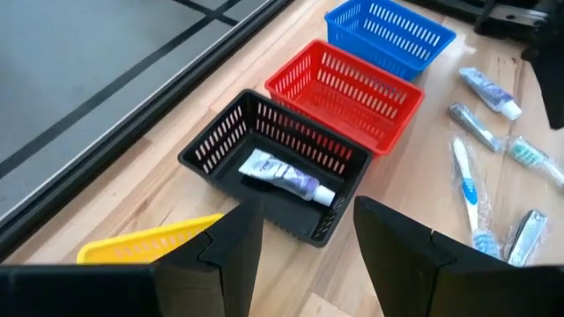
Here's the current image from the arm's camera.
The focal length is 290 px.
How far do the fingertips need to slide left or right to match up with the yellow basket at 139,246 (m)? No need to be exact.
0.12m left
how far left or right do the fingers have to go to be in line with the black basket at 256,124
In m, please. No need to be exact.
0.04m left
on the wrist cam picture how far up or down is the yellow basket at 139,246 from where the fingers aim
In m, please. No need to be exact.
0.09m down
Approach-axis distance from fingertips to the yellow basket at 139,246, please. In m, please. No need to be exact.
~0.09m
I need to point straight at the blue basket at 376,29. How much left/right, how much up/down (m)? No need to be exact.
0.14m right, 0.10m up
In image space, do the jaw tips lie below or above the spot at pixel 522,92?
below
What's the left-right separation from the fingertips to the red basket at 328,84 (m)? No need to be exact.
0.05m right
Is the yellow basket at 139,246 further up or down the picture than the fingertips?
down
